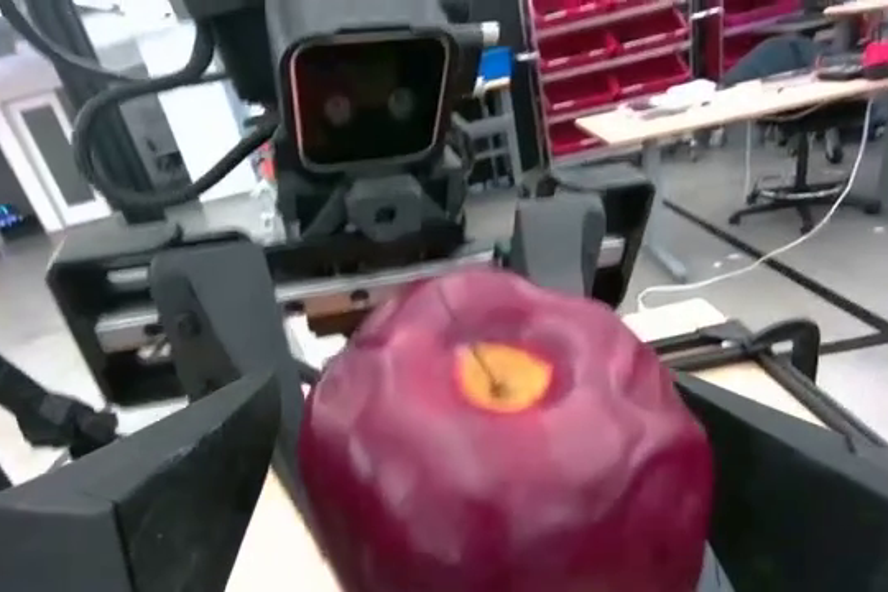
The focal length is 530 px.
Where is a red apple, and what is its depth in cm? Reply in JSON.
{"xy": [505, 459], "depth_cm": 6.4}
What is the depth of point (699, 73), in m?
4.013
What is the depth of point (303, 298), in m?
0.161
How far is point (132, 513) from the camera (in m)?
0.061
